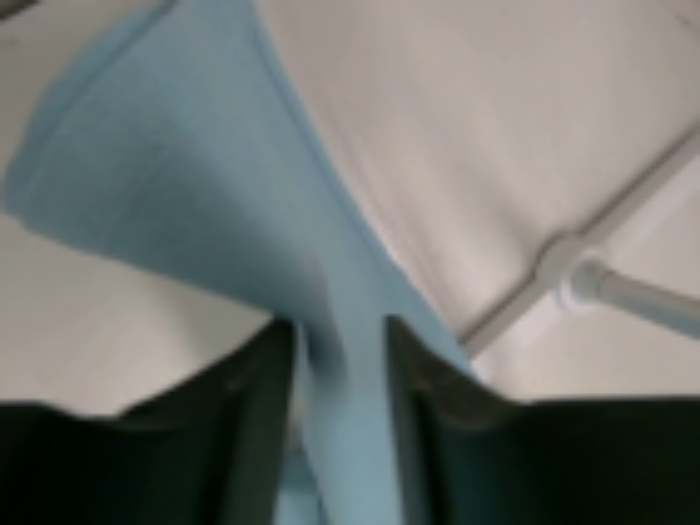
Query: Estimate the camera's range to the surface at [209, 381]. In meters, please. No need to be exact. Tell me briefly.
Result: I'd estimate 0.09 m.
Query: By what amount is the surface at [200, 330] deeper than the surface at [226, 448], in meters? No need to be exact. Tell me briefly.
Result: It's 0.22 m farther away.
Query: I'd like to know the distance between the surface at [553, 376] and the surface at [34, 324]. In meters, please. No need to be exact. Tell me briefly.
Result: That's roughly 0.39 m.
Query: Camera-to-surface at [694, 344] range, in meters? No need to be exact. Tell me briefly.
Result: The surface at [694, 344] sits about 0.44 m away.
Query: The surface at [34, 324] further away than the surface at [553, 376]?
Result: no
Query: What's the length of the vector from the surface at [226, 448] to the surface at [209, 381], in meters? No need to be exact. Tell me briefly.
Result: Around 0.02 m, point to point.
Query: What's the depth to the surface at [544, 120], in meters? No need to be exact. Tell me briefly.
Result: I'd say 0.33 m.
